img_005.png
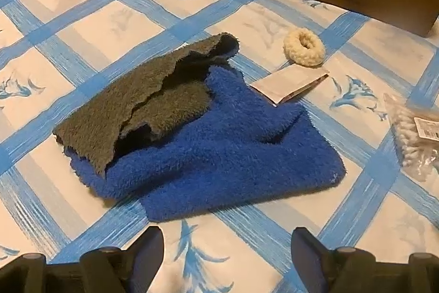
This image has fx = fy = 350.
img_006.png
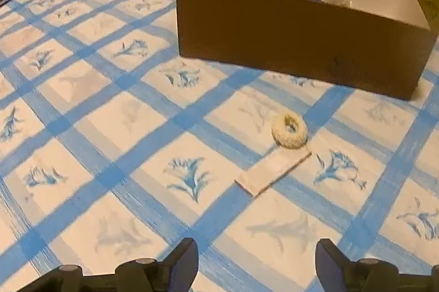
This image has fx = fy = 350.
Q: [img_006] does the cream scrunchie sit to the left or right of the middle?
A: right
